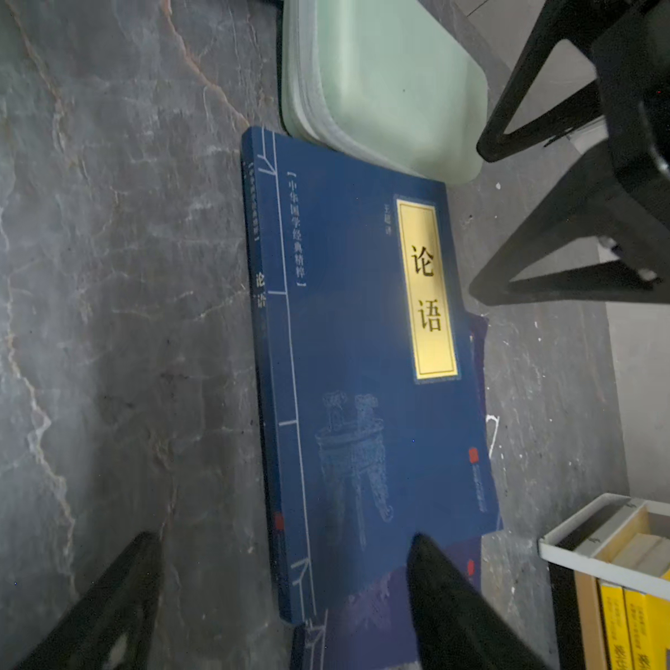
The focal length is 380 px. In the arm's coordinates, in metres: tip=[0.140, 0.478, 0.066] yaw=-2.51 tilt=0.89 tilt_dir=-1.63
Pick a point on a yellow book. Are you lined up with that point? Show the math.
Yellow book: pixel (667, 633)
Where the gripper would land if lowered straight down: (188, 507)
Error right in the picture ≈ 0.357 m
Error up in the picture ≈ -0.125 m
Picture right, in the arm's axes = (cos(yaw), sin(yaw)) = (cos(-2.51), sin(-2.51)) = (-0.807, -0.590)
Picture up, in the arm's axes = (-sin(yaw), cos(yaw)) = (0.590, -0.807)
Move = error right × picture right + error up × picture up = 0.357 × (-0.807, -0.590) + (-0.125) × (0.590, -0.807) = (-0.362, -0.110) m
Target = tip + move = (0.140, 0.478) + (-0.362, -0.110) = (-0.222, 0.368) m
Distance to move = √((-0.362)² + (-0.110)²) = 0.378 m
Lined up (within 0.02 m)? 0.378 ≥ 0.02, so no
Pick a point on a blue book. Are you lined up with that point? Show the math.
Blue book: pixel (377, 473)
Where the gripper would land if lowered straight down: (188, 507)
Error right in the picture ≈ 0.082 m
Error up in the picture ≈ 0.004 m
Picture right, in the arm's axes = (cos(yaw), sin(yaw)) = (cos(-2.51), sin(-2.51)) = (-0.807, -0.590)
Picture up, in the arm's axes = (-sin(yaw), cos(yaw)) = (0.590, -0.807)
Move = error right × picture right + error up × picture up = 0.082 × (-0.807, -0.590) + 0.004 × (0.590, -0.807) = (-0.064, -0.052) m
Target = tip + move = (0.140, 0.478) + (-0.064, -0.052) = (0.076, 0.426) m
Distance to move = √((-0.064)² + (-0.052)²) = 0.082 m
Lined up (within 0.02 m)? 0.082 ≥ 0.02, so no
